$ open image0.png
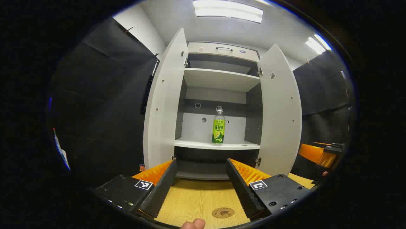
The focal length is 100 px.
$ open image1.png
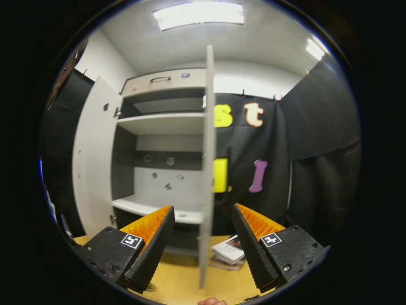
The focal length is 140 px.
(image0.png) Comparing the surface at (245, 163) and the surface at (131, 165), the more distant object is the surface at (131, 165).
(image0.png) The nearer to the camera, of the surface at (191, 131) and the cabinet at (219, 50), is the cabinet at (219, 50).
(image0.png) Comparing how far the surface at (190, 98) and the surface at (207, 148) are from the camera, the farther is the surface at (190, 98).
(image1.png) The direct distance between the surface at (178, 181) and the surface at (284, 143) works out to 100 cm.
